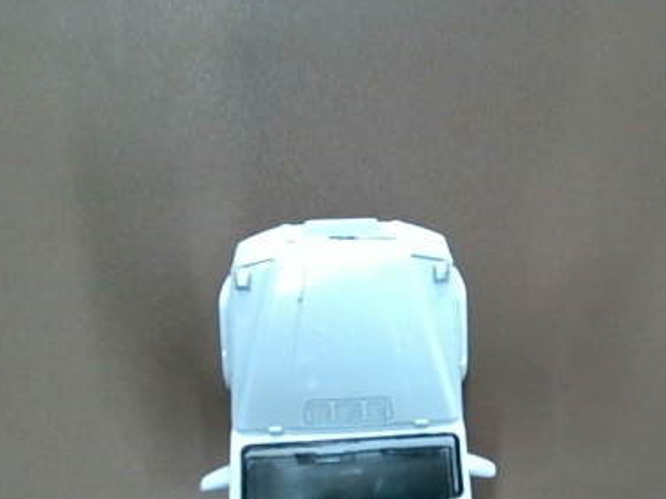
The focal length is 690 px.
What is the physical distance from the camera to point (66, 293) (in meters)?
0.162

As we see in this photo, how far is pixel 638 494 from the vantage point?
0.162 meters

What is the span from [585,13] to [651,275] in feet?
0.210

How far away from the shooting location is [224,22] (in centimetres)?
16.0

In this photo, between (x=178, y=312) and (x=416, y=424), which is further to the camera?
(x=178, y=312)

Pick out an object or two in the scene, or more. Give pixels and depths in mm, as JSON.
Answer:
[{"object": "jeep", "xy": [344, 367], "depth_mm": 125}]

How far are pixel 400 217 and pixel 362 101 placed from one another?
0.091ft

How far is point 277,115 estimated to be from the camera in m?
0.161

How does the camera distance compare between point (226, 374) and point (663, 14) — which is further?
point (663, 14)

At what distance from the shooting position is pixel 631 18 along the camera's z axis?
0.160 m

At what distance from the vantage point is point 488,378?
16.2 cm

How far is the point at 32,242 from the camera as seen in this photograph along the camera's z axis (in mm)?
162

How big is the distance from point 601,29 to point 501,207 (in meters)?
0.047

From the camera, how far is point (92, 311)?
162 mm

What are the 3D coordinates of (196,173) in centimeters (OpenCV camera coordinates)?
(-3.1, -1.7, 16.1)

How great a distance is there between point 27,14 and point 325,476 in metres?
0.119

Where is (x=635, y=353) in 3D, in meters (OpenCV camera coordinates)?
(0.075, 0.026, 0.161)
